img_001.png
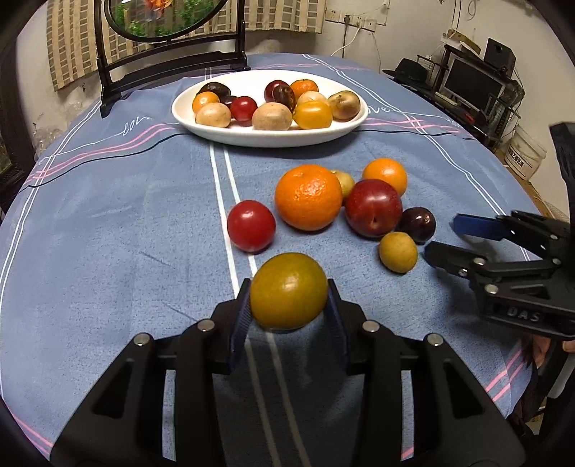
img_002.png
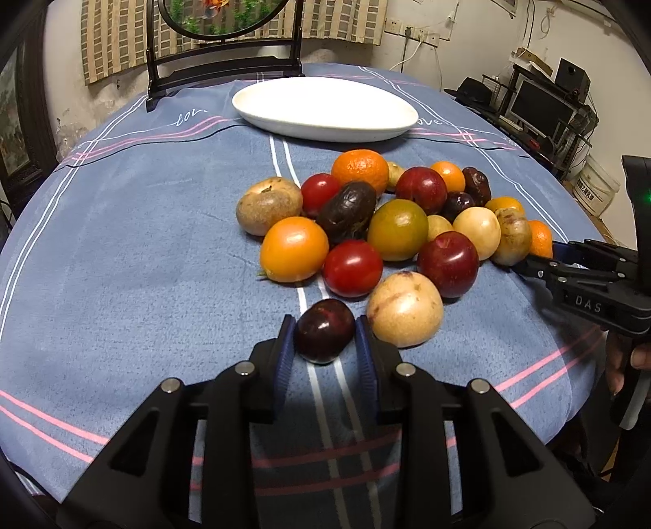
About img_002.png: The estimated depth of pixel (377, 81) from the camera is 0.492 m.
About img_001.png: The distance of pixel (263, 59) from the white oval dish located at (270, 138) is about 0.511 m.
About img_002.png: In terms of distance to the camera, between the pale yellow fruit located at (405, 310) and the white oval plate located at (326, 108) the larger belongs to the white oval plate.
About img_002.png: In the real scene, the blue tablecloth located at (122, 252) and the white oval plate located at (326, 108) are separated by 0.325 m, point to point.
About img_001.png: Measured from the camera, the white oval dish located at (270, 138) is 0.180 m away.
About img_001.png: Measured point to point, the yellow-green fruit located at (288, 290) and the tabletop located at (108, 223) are 0.165 m apart.
